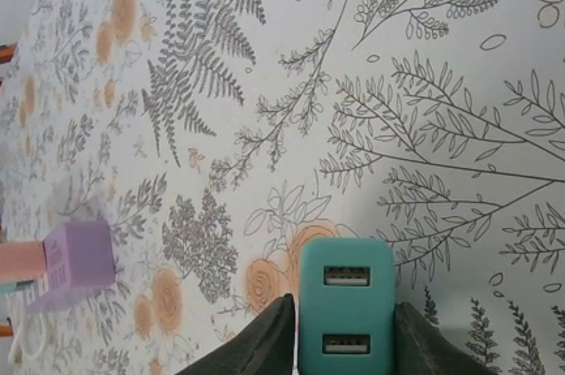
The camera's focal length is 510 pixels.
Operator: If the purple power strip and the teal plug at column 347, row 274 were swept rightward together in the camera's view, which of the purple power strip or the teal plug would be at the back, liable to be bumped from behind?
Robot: the purple power strip
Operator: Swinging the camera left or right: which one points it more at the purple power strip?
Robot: left
